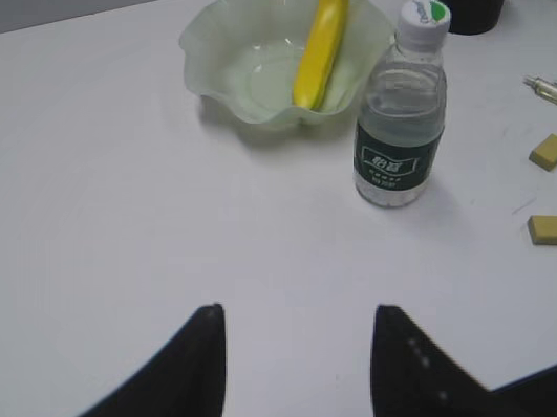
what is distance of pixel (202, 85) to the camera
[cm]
Roughly 49.3 centimetres from the viewpoint.
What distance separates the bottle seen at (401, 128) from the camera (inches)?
Somewhere near 14.3 inches.
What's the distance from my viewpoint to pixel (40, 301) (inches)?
I'd estimate 15.7 inches.
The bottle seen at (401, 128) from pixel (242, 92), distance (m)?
~0.220 metres
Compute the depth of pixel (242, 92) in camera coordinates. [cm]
Estimated at 53.5 centimetres.
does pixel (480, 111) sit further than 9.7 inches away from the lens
Yes.
